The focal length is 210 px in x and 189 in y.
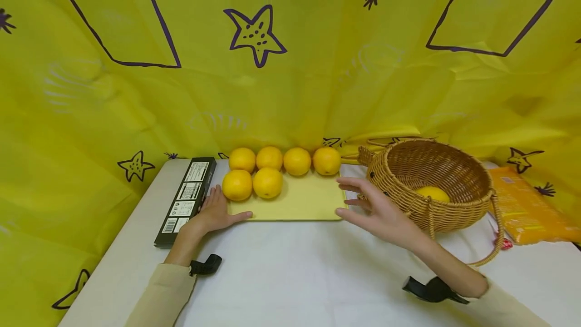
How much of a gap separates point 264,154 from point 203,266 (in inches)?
12.41

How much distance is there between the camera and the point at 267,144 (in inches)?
23.37

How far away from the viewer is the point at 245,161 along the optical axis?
0.574 m

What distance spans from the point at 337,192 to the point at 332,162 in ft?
0.290

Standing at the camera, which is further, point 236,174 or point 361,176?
point 361,176

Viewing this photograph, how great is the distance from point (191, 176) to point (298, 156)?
0.961 feet

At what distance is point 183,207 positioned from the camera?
0.507 metres

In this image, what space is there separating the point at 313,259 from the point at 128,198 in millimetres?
492

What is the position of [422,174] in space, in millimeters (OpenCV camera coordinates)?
(366, 32, 577)

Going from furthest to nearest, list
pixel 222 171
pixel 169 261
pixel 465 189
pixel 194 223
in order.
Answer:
pixel 222 171
pixel 465 189
pixel 194 223
pixel 169 261

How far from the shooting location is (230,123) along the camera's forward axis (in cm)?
52.6

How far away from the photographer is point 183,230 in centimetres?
42.3

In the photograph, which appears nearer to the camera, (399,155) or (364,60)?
(364,60)

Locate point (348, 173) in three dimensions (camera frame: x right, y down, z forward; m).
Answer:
(0.174, 0.031, 0.606)

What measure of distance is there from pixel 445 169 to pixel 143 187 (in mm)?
817

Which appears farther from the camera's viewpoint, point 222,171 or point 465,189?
point 222,171

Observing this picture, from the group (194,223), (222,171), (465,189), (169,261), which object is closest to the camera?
(169,261)

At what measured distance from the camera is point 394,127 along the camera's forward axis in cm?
56.4

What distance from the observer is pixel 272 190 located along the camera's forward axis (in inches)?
20.58

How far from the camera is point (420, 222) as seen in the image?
0.403m

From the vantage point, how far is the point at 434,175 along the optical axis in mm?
562

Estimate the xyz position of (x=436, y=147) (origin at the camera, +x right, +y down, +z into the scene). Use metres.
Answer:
(0.358, -0.043, 0.514)

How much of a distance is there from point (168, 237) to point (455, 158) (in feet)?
2.230
